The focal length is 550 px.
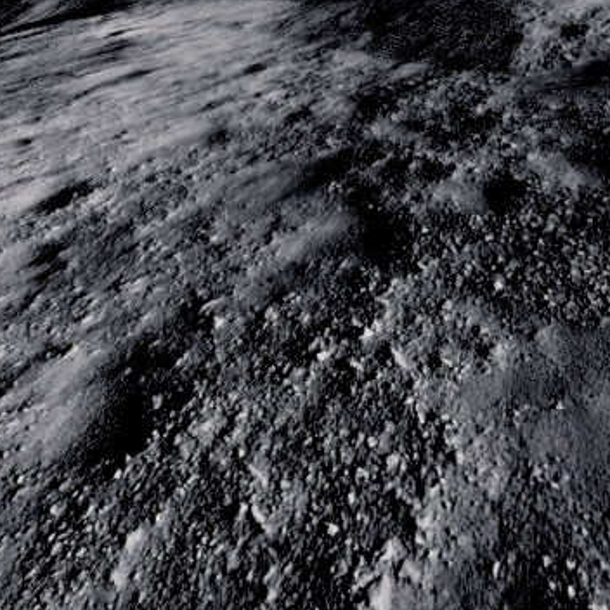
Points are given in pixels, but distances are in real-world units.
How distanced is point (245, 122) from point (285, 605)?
691cm

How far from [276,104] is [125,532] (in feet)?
23.5

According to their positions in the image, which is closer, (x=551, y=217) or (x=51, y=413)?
(x=51, y=413)

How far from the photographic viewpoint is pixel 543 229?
3830mm

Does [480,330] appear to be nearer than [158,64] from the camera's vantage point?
Yes

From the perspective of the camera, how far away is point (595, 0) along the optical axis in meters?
9.77

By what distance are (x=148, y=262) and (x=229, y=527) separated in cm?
280

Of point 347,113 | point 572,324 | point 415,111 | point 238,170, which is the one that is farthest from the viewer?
point 347,113

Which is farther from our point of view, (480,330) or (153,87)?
(153,87)

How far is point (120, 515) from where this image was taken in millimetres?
2684

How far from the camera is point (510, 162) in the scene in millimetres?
4932

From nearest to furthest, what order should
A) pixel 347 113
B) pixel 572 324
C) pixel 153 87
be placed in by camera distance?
pixel 572 324
pixel 347 113
pixel 153 87

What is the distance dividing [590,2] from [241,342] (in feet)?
34.4

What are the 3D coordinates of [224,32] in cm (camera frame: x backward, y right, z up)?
(-1575, -233, 804)

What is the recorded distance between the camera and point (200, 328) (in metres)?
3.78

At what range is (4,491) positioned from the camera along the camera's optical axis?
117 inches

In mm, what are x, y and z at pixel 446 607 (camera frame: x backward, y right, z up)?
(-2006, 500, -1030)

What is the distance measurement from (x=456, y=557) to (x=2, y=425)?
2.58 m

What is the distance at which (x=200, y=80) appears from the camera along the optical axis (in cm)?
1061

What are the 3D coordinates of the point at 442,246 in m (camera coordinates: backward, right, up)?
(-3.95, 1.02, 0.44)

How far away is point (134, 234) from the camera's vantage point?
17.5 ft

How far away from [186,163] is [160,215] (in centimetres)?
152

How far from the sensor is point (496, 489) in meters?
2.30
